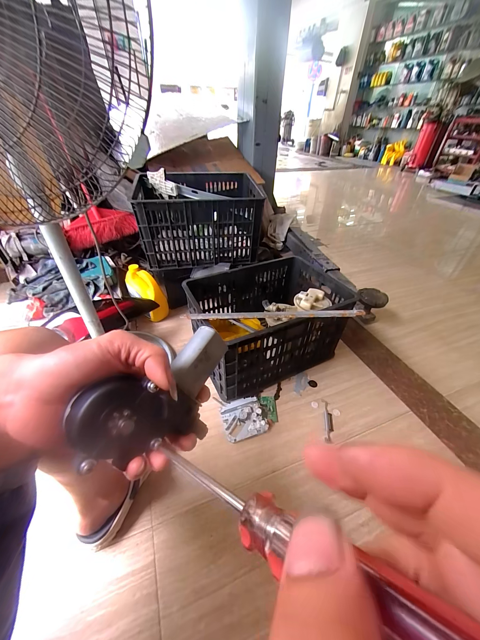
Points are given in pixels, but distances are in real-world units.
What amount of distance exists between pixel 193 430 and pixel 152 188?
1036mm

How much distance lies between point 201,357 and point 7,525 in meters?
0.311

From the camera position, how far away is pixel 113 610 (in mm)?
445

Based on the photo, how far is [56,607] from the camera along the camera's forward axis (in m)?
0.440

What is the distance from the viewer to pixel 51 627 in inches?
16.78

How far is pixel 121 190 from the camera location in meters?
1.243

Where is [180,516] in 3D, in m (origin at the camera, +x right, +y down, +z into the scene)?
(-0.139, 0.457, 0.554)

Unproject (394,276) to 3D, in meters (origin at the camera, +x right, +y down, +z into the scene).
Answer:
(0.904, -0.253, 1.398)

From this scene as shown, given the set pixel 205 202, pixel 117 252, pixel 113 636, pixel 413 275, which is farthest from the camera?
pixel 413 275

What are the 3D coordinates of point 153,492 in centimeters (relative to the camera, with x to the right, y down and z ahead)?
(-21.1, 42.1, 58.2)

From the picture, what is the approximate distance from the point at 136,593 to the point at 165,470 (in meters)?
0.209

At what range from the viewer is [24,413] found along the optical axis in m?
0.167

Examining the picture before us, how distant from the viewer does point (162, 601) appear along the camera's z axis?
45.6 cm

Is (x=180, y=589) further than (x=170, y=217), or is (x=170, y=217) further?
(x=170, y=217)

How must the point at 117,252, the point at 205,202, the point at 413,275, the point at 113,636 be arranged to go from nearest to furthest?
the point at 113,636, the point at 205,202, the point at 117,252, the point at 413,275

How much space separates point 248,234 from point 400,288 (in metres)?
0.959

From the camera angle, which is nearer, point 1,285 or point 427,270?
point 1,285

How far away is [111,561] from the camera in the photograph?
0.491 meters

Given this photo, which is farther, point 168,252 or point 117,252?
point 117,252

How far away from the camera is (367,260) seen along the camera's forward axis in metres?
1.702

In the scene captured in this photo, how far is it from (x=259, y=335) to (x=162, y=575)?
1.761ft

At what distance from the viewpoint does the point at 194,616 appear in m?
0.445

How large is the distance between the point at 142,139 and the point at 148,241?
0.608 m
